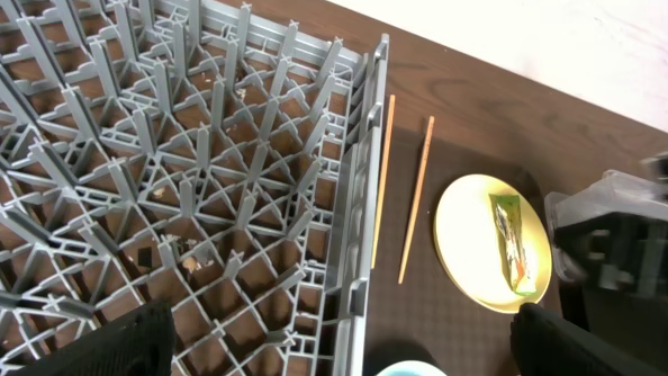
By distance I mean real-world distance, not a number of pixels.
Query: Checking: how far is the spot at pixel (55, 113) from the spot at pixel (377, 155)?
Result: 31.5 cm.
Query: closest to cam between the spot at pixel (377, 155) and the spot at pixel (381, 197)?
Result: The spot at pixel (377, 155).
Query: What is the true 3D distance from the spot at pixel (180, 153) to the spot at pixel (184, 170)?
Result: 1.9 cm.
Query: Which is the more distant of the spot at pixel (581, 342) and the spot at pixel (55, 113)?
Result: The spot at pixel (55, 113).
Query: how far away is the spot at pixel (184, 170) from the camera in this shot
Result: 38.8 cm.
